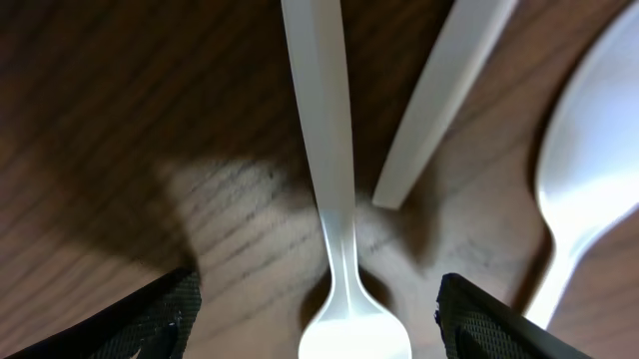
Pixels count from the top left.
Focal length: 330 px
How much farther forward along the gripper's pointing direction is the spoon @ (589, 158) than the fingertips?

0.3 in

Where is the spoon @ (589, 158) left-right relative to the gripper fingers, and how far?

2.9 in right

